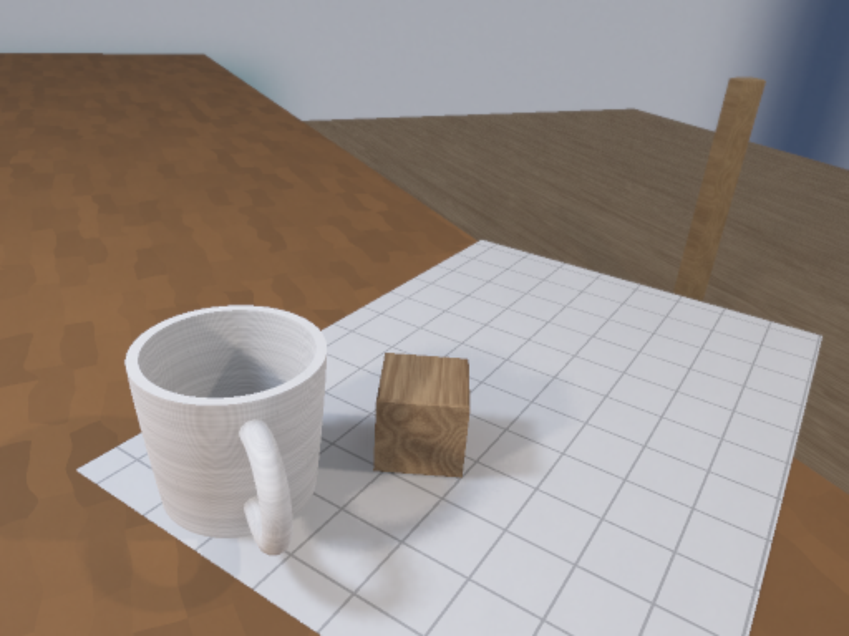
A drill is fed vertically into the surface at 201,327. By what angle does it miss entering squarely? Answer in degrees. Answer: 88 deg
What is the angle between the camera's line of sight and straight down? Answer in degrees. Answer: 62 deg
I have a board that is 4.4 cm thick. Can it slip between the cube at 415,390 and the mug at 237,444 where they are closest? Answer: Nope
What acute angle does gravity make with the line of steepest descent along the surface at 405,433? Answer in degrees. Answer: 0 deg
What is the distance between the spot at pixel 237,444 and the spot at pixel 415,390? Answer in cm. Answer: 8.0 cm
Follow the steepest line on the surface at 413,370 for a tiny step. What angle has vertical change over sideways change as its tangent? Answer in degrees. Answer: 0 deg
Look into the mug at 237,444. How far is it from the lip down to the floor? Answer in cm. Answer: 6.1 cm
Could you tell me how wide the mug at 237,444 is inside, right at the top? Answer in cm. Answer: 6.4 cm
